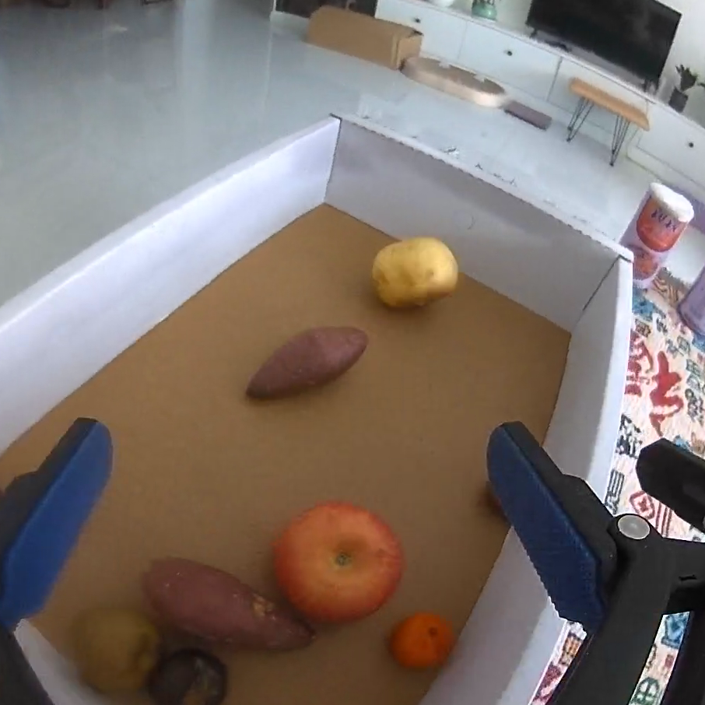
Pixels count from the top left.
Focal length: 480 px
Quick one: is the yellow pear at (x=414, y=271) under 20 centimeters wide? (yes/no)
yes
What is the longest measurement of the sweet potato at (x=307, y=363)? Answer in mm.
Probably 87 millimeters.
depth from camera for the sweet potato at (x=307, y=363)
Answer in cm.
Approximately 30.7 centimeters.
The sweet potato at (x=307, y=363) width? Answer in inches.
1.5 inches wide.
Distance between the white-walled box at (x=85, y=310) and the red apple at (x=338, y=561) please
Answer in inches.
About 7.8 inches apart.
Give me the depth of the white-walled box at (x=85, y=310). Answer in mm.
It's 269 millimeters away.
